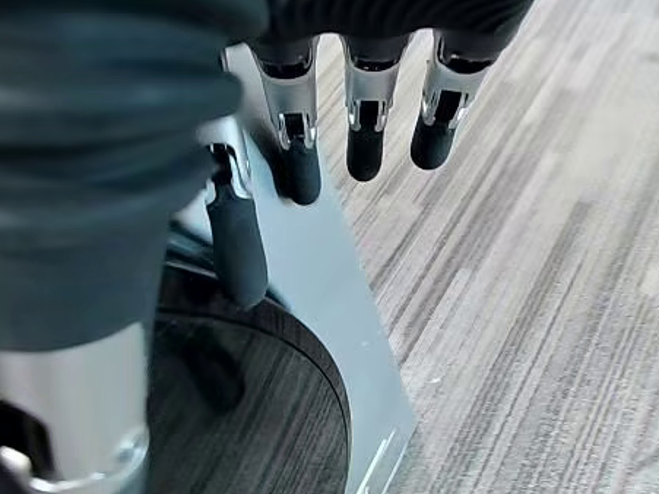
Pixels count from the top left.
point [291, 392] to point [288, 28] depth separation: 0.103 m
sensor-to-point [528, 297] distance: 0.580 m
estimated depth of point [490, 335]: 0.563 m
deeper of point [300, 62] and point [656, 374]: point [656, 374]
